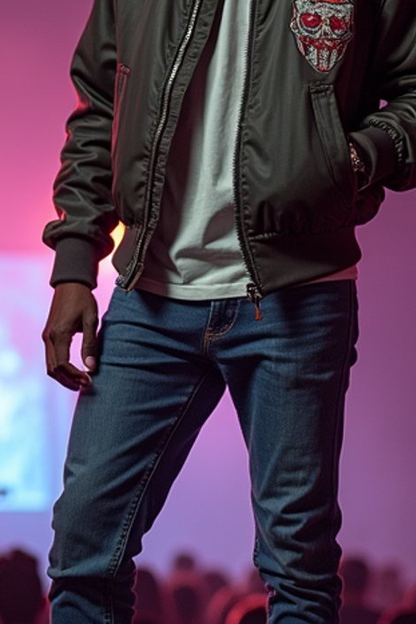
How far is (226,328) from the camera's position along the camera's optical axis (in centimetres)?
214

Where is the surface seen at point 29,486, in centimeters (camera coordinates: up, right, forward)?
(-133, -136, 1230)

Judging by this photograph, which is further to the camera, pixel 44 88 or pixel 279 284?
pixel 44 88

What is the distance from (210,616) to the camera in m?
6.28

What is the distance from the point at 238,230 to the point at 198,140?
6.1 inches

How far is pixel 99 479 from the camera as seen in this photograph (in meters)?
2.12

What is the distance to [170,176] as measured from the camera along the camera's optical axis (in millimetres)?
2195

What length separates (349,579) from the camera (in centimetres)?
585

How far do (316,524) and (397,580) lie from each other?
7.63 metres

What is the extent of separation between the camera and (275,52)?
6.97 feet

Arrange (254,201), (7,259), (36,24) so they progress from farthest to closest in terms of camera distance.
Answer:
(7,259)
(36,24)
(254,201)

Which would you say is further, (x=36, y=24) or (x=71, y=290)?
(x=36, y=24)

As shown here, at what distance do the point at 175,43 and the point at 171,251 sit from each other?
28cm

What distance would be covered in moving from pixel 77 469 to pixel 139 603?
301 cm

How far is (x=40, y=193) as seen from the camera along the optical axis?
36.6ft

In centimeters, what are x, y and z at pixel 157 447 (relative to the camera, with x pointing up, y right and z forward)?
(-18, -7, 216)

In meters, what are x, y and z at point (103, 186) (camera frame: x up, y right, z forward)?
(0.18, -0.15, 2.31)

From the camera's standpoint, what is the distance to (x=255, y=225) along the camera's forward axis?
6.90 feet

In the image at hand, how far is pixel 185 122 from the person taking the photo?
2.19 metres

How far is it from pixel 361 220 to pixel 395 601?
7556mm

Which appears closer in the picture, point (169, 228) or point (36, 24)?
point (169, 228)

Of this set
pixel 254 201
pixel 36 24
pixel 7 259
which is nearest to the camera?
pixel 254 201

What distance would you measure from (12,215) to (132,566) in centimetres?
942
